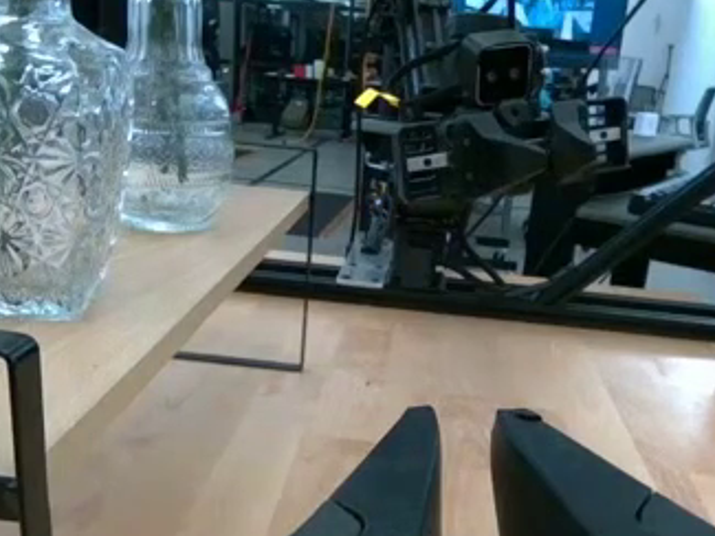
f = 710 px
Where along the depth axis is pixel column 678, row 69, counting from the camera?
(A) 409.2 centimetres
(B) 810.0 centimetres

A

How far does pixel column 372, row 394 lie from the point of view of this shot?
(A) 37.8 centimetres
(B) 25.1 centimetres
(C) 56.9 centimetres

C

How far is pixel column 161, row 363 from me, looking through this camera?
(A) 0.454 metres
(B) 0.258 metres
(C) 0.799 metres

B

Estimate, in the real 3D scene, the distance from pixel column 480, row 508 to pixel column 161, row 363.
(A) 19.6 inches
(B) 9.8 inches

B

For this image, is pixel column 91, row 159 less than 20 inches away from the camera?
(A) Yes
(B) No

A

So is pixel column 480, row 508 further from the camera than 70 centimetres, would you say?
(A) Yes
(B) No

B

